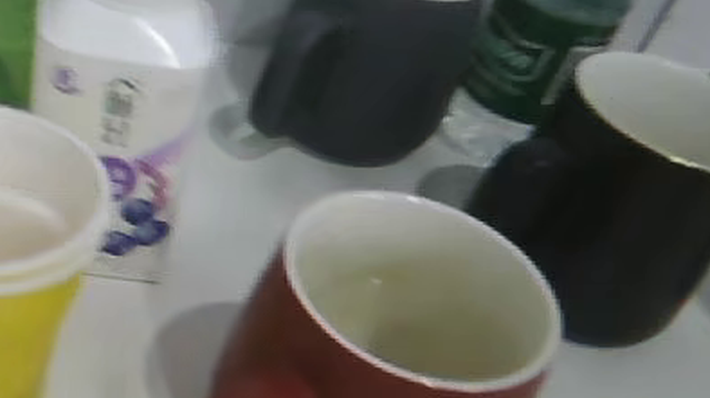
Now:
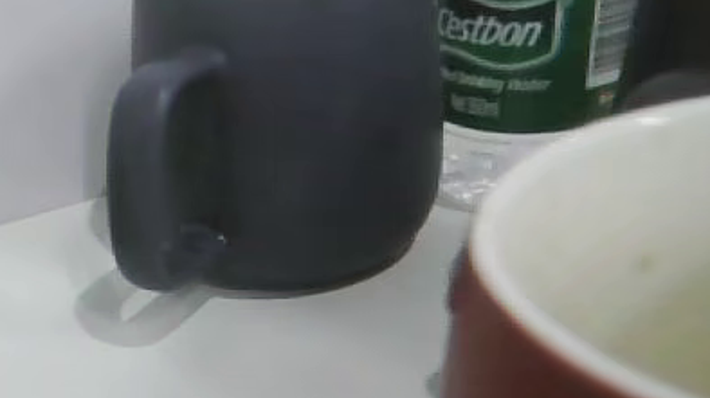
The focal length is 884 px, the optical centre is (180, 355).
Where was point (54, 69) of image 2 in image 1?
out of view
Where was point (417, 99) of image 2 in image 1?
[444, 80]
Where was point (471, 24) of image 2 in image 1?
[497, 41]
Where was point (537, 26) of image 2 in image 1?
[529, 59]
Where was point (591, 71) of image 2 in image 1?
[548, 95]
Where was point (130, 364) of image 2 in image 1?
[233, 169]
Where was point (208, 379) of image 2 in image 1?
[272, 193]
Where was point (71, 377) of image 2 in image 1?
[200, 164]
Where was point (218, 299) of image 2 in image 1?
[291, 149]
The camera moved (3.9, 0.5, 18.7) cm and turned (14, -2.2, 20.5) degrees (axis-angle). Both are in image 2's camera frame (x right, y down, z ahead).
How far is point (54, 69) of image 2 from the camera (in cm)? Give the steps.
In image 1: out of view, so can't triangulate
Depth by eye ≈ 29.8 cm
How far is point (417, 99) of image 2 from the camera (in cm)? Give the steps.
In image 1: (444, 80)
Lens distortion: small
With the camera's turn undone = (444, 80) rotated by (-14, 2.2, -20.5) degrees = (394, 222)
Shift in y = 222 - 99 = 123 px
Pixels from centre = 222 - 355 = -133 px
Depth = (focal length · move down - pixels from centre · move ahead) / shift = (884 · 0.5 - (-133) · 18.7) / 123 = (442 - (-2487.1)) / 123 = 2929.1 / 123 = 23.8 cm
